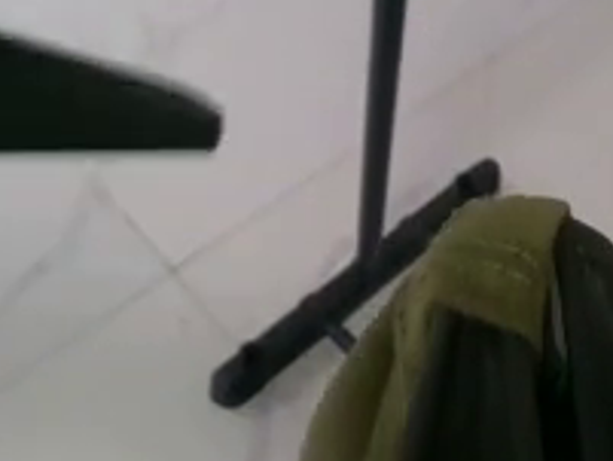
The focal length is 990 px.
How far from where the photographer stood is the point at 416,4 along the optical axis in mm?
1284

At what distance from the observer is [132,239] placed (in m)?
1.115

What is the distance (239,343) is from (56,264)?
21.6cm

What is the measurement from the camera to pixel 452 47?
49.21 inches

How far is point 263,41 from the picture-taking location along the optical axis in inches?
49.20

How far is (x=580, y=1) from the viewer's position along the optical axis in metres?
1.294

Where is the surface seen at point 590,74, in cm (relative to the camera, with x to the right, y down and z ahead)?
(36.2, -19.9, 123.2)

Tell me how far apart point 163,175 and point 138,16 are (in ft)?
0.760

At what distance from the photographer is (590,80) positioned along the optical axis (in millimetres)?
1229

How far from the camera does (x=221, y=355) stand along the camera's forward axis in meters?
1.049

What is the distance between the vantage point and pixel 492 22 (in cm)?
127.2

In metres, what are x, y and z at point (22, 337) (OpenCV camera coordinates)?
(-0.287, 0.111, 1.061)

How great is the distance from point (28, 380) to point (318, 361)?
0.955 ft

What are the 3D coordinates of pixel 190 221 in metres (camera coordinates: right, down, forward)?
(-0.124, -0.010, 1.126)

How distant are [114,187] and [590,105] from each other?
58.0 centimetres

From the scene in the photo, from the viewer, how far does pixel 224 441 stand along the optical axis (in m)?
1.003
